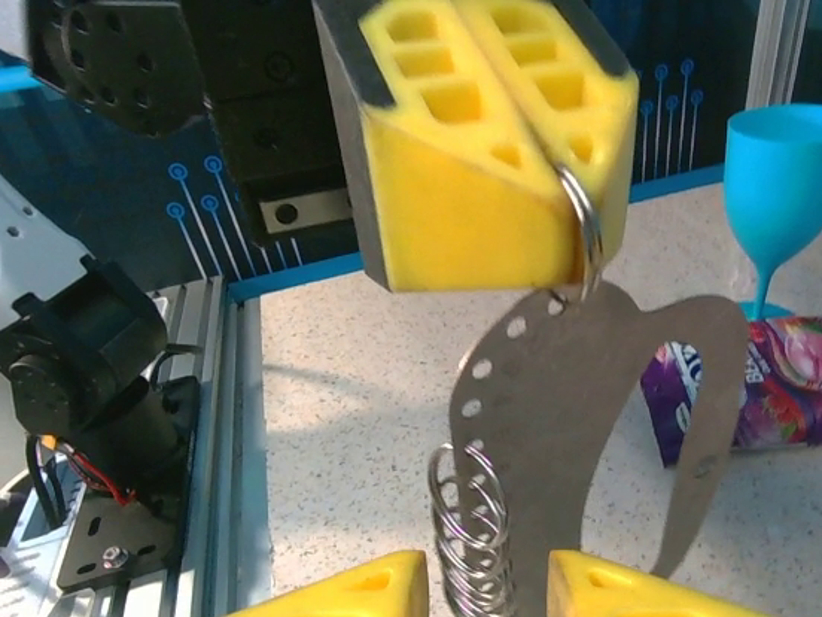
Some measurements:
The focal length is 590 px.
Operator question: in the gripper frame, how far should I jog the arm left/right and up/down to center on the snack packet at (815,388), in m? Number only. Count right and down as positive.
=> (0.217, 0.109)
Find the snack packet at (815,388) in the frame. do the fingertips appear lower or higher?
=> lower
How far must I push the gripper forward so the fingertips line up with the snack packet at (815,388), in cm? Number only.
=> 26.4
